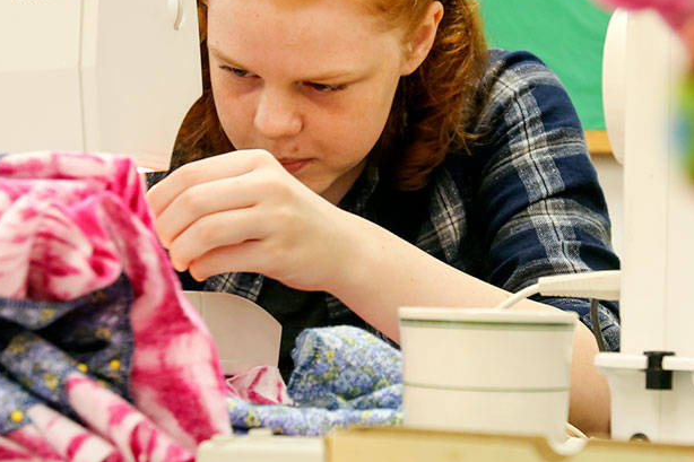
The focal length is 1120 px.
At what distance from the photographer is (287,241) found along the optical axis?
88 centimetres

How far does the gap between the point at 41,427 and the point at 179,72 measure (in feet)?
1.58

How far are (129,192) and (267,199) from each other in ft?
0.92

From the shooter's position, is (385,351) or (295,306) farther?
(295,306)

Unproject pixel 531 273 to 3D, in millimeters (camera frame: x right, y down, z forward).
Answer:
(190, 44, 1147)

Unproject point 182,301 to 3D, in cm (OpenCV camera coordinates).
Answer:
(-8, 3, 55)

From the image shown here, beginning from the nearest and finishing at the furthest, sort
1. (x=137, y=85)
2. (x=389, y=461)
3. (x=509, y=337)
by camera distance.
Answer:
(x=389, y=461) → (x=509, y=337) → (x=137, y=85)

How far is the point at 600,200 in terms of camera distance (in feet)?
4.28

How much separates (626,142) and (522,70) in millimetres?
806

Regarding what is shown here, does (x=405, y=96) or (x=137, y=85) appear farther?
(x=405, y=96)

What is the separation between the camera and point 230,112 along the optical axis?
3.93 feet

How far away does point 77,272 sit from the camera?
0.51 metres

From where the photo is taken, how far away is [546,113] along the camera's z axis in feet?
4.48

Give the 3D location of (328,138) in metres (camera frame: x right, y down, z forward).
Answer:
(-0.02, -0.10, 1.19)

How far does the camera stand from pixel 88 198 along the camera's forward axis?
0.54 m

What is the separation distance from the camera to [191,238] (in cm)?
80

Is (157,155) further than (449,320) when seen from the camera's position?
Yes

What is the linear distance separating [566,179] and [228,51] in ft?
1.36

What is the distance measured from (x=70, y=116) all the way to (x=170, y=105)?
0.34 ft

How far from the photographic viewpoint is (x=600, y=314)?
1042 millimetres

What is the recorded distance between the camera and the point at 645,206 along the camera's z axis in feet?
2.04

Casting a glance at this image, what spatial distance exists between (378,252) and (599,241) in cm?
35

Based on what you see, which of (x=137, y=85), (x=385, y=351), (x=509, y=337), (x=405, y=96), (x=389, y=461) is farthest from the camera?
(x=405, y=96)
